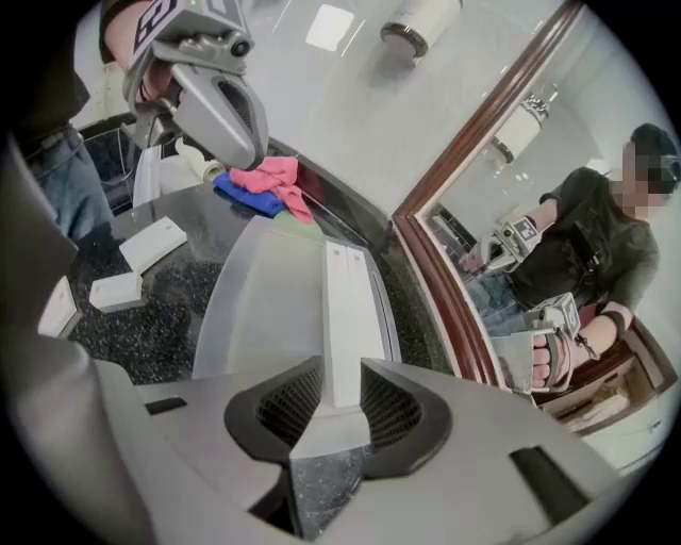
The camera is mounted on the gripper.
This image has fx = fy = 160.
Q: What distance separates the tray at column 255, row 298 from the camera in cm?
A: 14.5
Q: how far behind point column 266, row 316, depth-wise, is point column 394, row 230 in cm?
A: 10.8
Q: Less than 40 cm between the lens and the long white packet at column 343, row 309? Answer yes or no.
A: Yes
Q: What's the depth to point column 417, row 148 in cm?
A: 18.1
